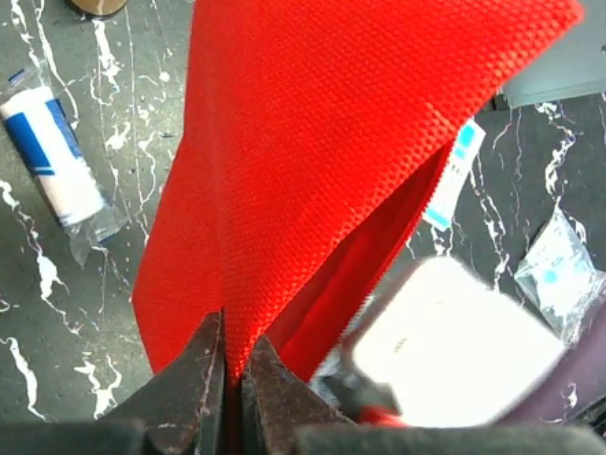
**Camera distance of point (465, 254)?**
About 20.2 in.

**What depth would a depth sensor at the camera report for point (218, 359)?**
About 4.1 in.

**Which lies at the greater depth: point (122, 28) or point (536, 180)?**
Point (536, 180).

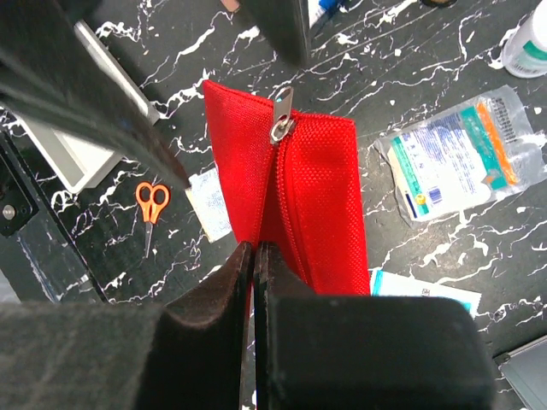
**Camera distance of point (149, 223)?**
About 16.1 in.

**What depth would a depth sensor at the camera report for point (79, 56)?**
About 3.6 in.

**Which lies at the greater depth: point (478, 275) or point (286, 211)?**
Point (478, 275).

